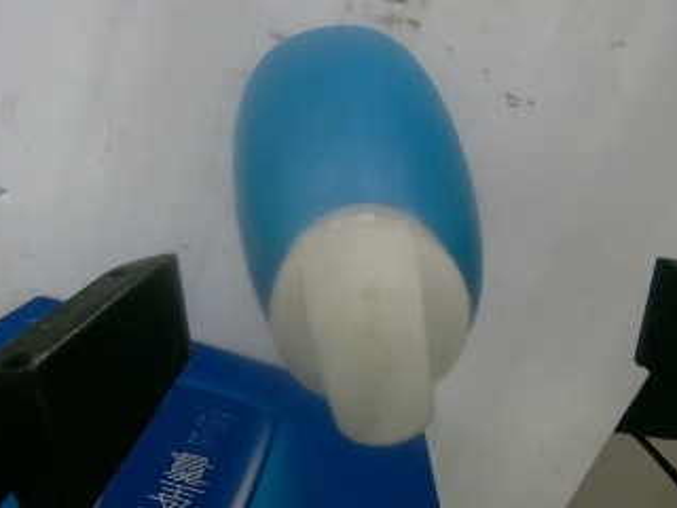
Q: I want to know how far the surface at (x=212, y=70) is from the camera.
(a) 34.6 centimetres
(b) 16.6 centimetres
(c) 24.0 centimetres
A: c
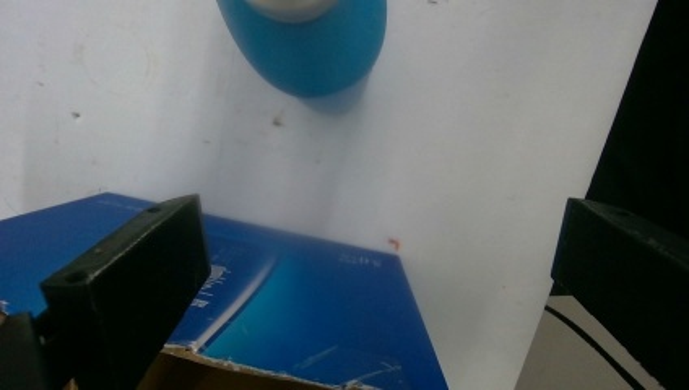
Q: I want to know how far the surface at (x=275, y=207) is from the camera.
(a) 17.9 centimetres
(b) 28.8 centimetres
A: b
